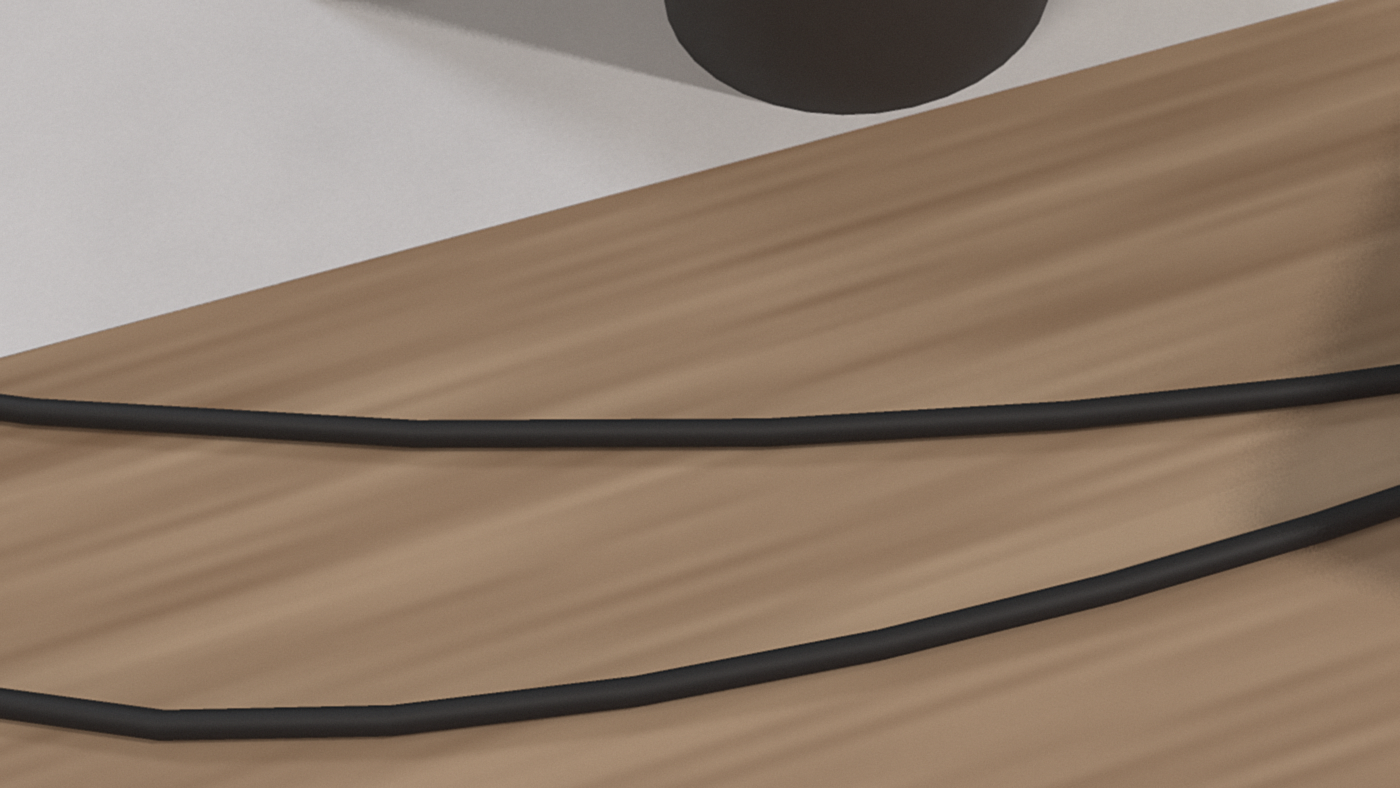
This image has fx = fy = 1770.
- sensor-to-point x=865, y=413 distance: 0.22 m
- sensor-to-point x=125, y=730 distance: 0.21 m
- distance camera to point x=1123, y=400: 0.22 m
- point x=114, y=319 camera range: 0.25 m
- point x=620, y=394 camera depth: 0.23 m
